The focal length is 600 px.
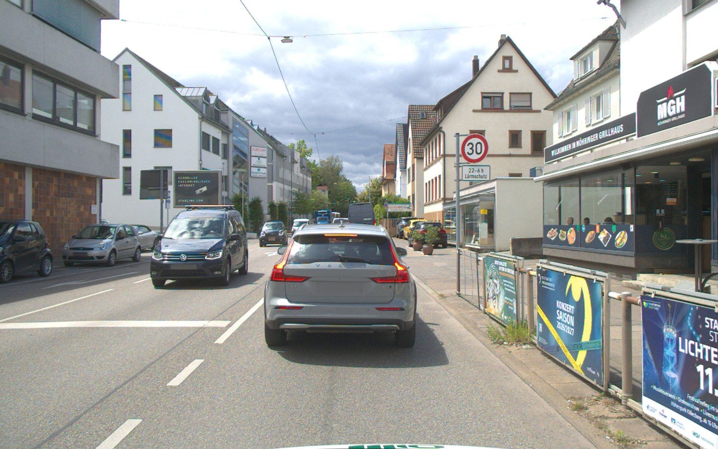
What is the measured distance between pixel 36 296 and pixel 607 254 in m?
13.4

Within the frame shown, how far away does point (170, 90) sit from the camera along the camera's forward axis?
180 feet

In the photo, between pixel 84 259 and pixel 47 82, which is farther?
pixel 47 82

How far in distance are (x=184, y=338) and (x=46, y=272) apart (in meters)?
11.5

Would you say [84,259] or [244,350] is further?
[84,259]

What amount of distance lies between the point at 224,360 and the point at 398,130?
72250 mm

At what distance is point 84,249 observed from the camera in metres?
20.9

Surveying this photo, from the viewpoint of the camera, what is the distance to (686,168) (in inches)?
533

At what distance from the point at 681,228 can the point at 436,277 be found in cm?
605

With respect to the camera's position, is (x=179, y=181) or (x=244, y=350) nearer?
(x=244, y=350)

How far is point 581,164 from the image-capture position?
1686 centimetres

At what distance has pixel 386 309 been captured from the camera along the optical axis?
6524 mm

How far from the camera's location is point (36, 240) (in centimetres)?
1689

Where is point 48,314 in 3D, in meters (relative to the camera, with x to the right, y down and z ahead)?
(-5.43, 1.52, 10.34)

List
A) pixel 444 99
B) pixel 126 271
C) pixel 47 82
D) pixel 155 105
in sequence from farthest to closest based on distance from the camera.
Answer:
pixel 155 105
pixel 444 99
pixel 47 82
pixel 126 271

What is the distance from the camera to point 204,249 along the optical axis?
14107 mm

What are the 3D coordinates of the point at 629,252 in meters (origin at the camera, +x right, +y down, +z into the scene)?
(6.13, 0.70, 14.02)

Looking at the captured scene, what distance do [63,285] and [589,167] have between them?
13769mm

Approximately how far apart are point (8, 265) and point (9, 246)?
532 millimetres

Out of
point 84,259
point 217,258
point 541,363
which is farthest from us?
point 84,259

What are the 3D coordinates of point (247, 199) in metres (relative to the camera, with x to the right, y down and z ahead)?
(-10.97, -1.93, 56.30)

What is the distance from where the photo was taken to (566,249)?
1812cm

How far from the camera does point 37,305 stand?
37.7 feet
